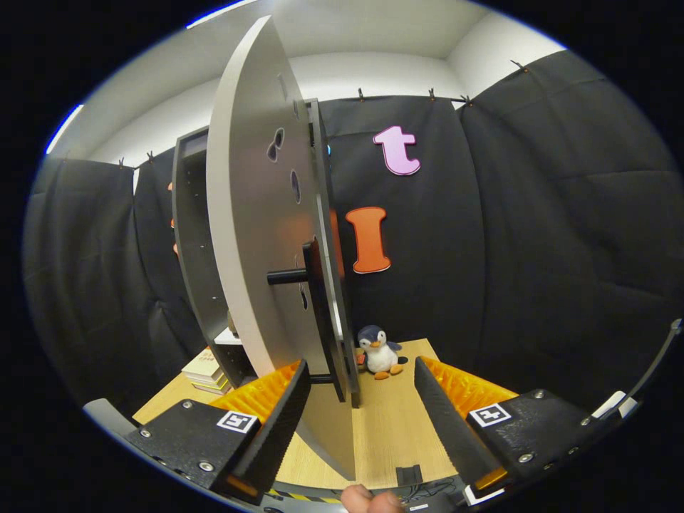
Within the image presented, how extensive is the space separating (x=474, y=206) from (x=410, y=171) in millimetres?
326

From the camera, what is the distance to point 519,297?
0.74 metres

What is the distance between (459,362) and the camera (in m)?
0.96

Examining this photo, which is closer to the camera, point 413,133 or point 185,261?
point 185,261

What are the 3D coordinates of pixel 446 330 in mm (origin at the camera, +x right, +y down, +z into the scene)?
(479, 394, 951)

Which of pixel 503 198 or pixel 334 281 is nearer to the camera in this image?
pixel 334 281

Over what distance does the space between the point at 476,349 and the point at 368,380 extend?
2.224 ft

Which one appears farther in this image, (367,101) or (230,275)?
(367,101)

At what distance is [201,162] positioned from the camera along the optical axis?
53.4 centimetres

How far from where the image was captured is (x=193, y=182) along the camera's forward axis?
0.51 m

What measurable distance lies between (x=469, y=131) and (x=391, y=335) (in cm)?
117.3

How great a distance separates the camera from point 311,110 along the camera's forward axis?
1.301 feet

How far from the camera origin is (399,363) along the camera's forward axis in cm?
70.4

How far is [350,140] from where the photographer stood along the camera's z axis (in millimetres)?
888

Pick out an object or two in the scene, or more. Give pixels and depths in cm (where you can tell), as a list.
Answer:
- wooden table (390, 428): 42.0 cm
- toy penguin (380, 352): 68.3 cm
- shoe cabinet door (253, 214)

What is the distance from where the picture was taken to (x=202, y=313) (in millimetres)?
491

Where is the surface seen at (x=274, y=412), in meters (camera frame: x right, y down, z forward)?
(-0.033, 0.080, 0.080)

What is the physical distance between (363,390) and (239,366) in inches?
15.06
